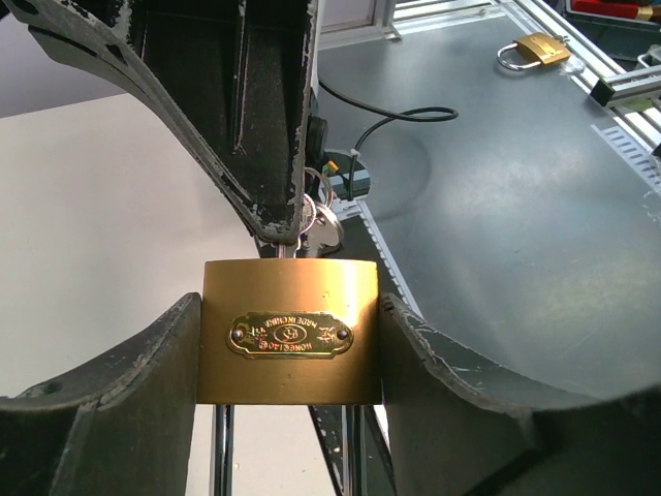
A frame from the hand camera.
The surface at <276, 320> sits 13.5 centimeters from the camera.
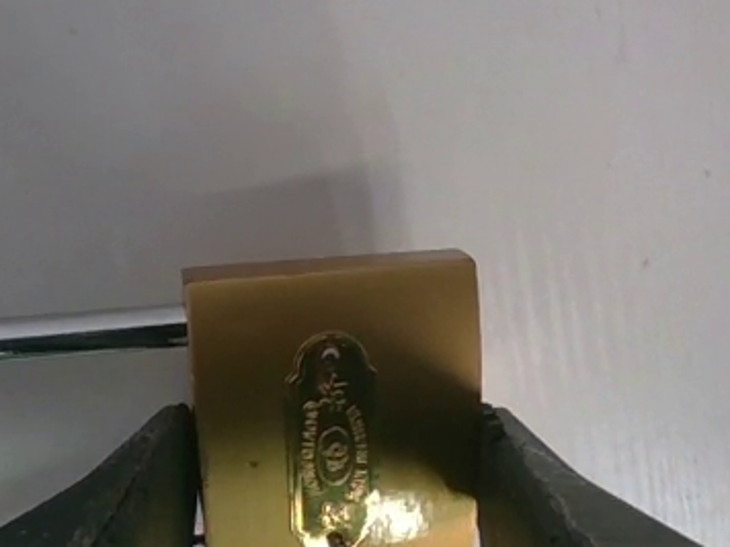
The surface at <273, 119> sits 14.2 centimeters from the camera.
